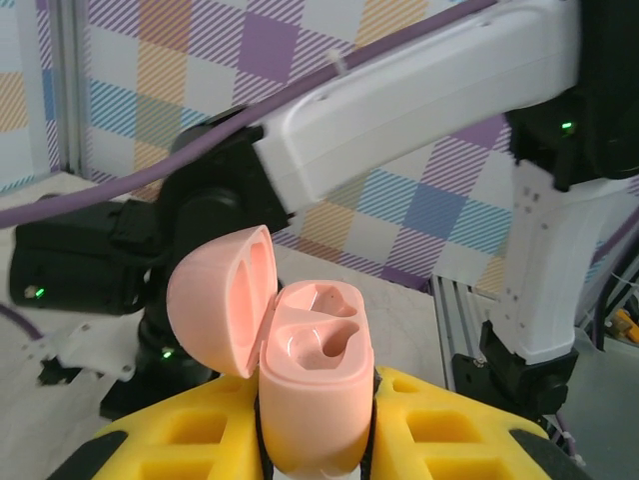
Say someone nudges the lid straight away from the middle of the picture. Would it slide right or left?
Left.
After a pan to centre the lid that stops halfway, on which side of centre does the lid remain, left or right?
Left.
